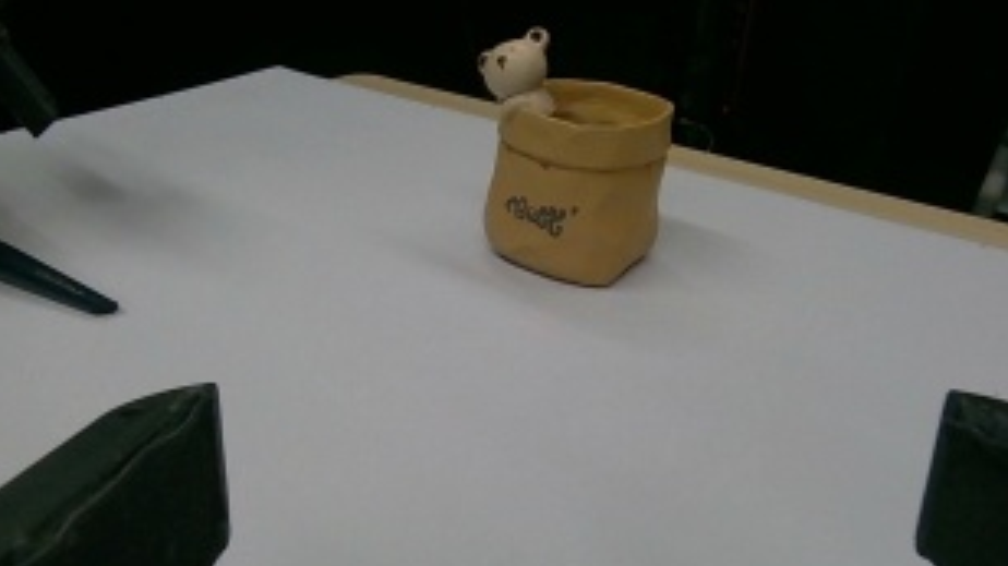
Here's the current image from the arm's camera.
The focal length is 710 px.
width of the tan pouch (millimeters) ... 75
